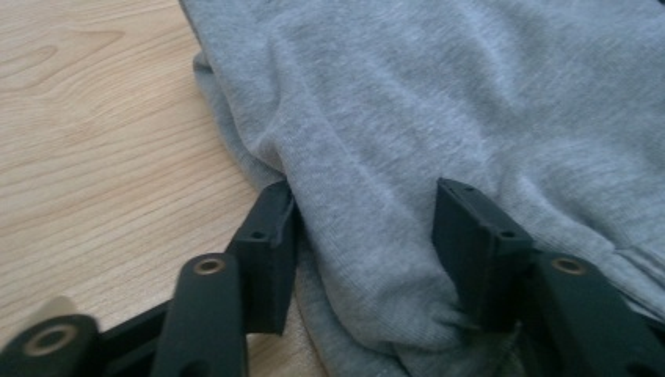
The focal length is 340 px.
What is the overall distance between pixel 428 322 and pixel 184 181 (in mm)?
89

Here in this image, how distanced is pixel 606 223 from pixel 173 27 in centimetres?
17.4

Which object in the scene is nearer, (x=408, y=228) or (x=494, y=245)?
(x=494, y=245)

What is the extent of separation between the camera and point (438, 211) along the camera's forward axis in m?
0.088

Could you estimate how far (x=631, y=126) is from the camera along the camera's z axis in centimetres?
9.4

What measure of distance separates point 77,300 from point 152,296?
20 mm

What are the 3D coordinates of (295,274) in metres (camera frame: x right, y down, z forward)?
(-0.010, 0.022, 0.087)

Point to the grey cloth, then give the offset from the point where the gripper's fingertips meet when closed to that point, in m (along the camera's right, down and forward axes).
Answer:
(471, 95), offset (0.032, -0.036, -0.010)

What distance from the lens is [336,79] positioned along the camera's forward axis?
0.103 meters

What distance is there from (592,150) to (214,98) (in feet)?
0.406

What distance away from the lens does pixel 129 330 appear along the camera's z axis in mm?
60

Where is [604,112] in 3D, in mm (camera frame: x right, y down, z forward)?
(77, -22, 96)

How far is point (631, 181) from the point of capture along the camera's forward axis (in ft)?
0.288

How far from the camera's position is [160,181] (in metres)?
0.116

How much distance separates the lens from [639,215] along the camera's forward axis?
0.084 m

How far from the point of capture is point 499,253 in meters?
0.067

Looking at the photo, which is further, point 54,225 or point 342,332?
point 54,225
